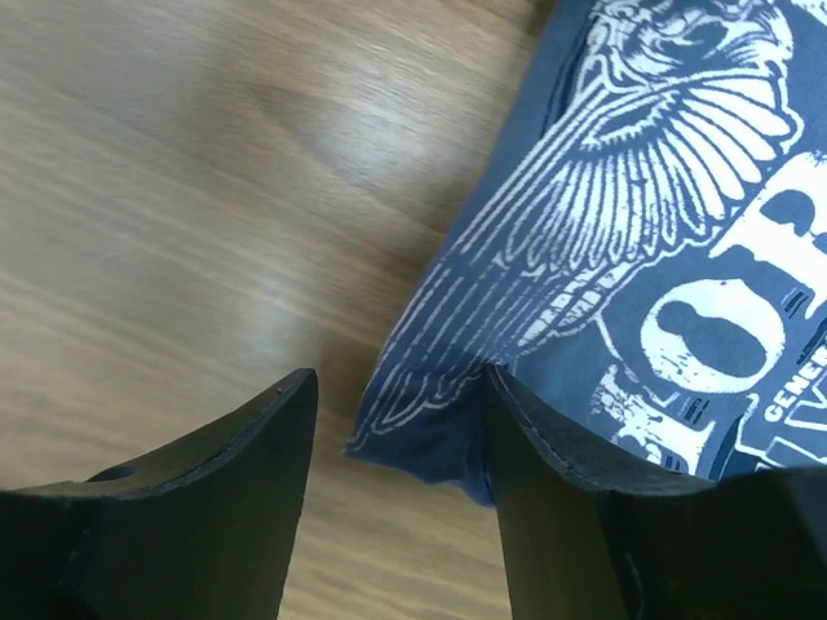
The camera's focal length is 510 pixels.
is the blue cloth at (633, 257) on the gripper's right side yep
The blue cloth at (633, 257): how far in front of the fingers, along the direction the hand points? 0.4 in
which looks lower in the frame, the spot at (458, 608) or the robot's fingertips the spot at (458, 608)
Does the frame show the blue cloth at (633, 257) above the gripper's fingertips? yep
